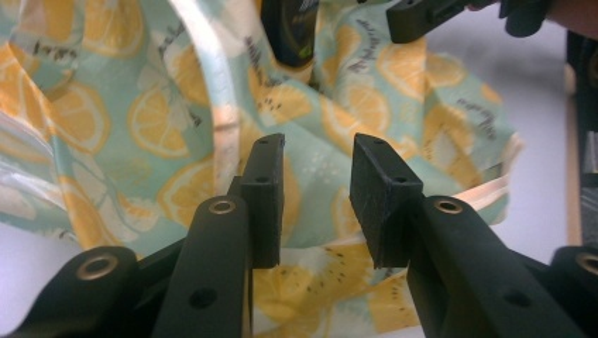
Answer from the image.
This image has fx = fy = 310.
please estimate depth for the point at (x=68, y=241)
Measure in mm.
126 mm.
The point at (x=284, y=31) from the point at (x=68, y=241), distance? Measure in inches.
5 in.
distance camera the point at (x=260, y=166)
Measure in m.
0.09 m.
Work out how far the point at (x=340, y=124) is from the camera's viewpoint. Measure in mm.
120 mm.
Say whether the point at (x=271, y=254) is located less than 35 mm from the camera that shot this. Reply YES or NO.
NO.
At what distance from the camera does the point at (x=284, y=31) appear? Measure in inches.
5 in.
